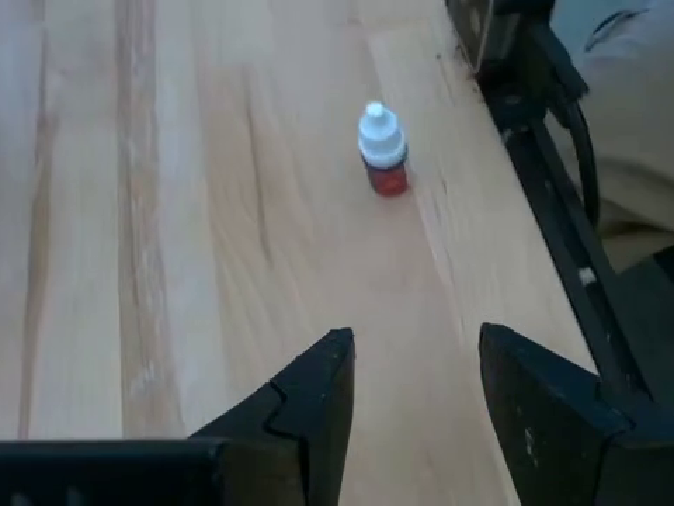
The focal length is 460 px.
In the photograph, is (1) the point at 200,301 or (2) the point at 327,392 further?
(1) the point at 200,301

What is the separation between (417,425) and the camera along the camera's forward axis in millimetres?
156

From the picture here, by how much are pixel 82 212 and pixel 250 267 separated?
3.86 inches

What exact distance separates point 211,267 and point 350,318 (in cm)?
6.7

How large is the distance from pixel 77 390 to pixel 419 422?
0.460 ft

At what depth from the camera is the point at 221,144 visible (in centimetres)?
22.7

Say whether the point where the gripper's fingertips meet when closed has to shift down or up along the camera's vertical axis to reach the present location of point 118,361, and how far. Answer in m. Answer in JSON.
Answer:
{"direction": "down", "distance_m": 0.025}

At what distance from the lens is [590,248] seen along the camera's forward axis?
171 millimetres

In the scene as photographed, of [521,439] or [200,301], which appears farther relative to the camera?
[200,301]

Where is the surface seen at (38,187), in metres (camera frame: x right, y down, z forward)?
(-0.153, -0.033, 0.245)

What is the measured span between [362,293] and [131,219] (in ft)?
0.392

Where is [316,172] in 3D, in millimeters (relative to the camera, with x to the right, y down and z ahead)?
(-9, -36, 207)

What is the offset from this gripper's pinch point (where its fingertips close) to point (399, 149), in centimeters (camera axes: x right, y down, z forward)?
(0.5, -5.9, 6.1)

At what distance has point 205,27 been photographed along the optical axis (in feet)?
0.861

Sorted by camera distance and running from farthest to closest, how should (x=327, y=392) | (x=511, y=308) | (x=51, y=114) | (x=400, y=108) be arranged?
(x=51, y=114) > (x=400, y=108) > (x=511, y=308) > (x=327, y=392)

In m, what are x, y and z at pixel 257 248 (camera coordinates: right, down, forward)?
(-0.034, -0.002, 0.199)

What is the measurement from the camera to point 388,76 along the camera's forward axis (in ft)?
0.715

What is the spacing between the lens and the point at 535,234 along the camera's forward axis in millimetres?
172

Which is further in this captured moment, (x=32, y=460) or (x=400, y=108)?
(x=400, y=108)

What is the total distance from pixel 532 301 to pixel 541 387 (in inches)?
3.88

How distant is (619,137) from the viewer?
45.6cm

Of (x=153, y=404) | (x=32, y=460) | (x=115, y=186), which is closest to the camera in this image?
(x=32, y=460)

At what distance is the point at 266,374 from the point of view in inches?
6.95

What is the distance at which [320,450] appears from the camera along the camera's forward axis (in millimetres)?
69

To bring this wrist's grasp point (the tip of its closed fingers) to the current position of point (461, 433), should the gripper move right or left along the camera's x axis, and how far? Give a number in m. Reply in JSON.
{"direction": "right", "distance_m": 0.024}

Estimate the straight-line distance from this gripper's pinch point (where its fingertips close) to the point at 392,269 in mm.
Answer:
74

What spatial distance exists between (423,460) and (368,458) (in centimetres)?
1.9
